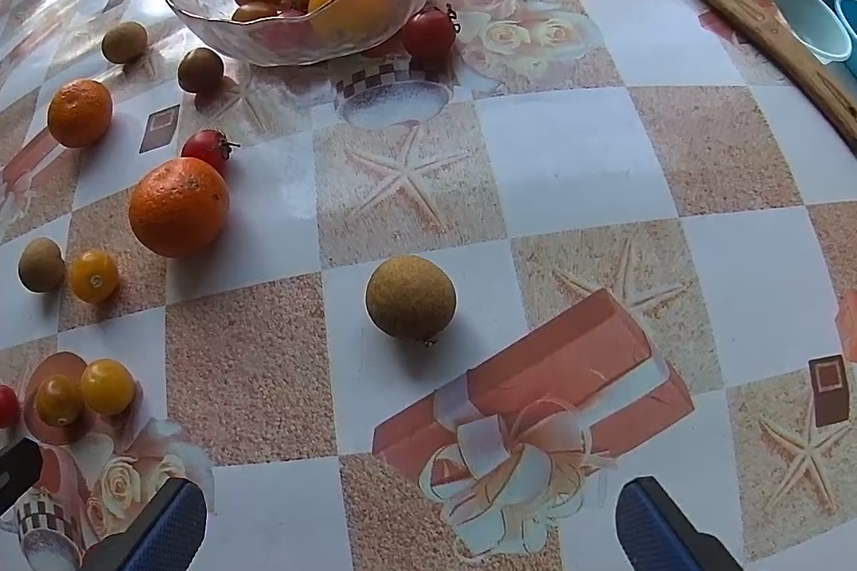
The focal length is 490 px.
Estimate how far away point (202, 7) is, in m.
0.178
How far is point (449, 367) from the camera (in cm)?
15.5
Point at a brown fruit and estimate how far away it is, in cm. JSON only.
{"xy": [410, 297], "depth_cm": 14.1}
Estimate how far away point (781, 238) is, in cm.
14.7
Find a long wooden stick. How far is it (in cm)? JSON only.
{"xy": [759, 25], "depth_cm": 15.6}
